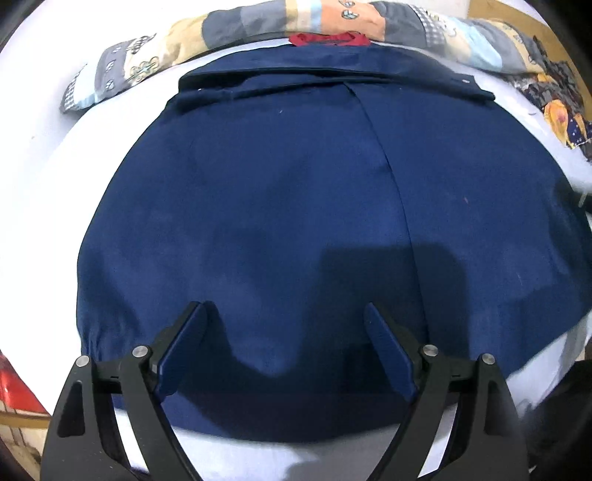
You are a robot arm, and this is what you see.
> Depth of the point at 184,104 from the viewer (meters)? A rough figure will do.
Approximately 0.23m.
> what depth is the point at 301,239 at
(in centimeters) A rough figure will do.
It's 13cm away.
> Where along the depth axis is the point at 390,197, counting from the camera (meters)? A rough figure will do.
It's 0.13m away.
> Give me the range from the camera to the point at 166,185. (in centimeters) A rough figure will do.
It's roughly 16cm from the lens.
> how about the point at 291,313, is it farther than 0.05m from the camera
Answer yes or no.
yes
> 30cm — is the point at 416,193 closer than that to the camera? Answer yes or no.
yes
